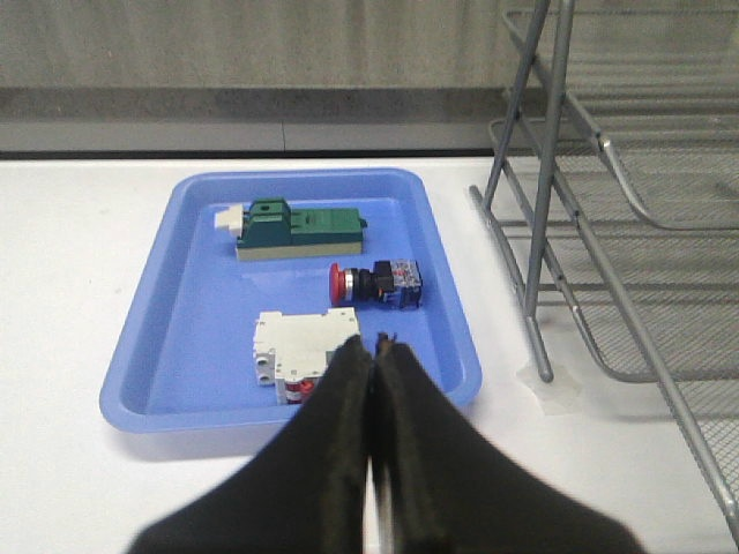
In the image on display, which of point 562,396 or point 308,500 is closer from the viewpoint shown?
point 308,500

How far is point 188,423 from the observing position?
0.37m

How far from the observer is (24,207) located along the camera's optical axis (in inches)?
24.19

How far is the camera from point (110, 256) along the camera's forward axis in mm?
549

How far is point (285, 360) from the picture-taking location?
0.40m

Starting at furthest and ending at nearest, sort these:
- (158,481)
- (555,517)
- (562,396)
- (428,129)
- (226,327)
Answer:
(428,129) → (226,327) → (562,396) → (158,481) → (555,517)

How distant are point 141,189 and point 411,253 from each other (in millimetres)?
321

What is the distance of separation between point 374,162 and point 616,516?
1.544 feet

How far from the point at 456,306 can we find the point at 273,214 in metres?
0.19

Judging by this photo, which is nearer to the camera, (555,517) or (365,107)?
(555,517)

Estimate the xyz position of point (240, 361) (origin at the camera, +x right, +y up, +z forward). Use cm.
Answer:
(-10.1, -8.6, 44.3)

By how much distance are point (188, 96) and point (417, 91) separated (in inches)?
10.38

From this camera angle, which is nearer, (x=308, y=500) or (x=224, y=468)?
(x=308, y=500)

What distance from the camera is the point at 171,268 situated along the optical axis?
507mm

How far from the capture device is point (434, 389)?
9.6cm

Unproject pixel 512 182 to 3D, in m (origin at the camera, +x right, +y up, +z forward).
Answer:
(0.134, 0.065, 0.537)

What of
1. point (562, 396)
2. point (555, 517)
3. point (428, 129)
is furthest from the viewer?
point (428, 129)

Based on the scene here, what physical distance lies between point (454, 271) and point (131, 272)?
30.4 centimetres

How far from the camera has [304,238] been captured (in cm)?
53.2

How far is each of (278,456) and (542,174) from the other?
1.227 ft

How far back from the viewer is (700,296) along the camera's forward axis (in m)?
0.50

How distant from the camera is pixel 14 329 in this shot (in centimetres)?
47.4

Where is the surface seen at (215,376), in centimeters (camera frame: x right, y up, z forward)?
(-11.8, -9.5, 43.1)
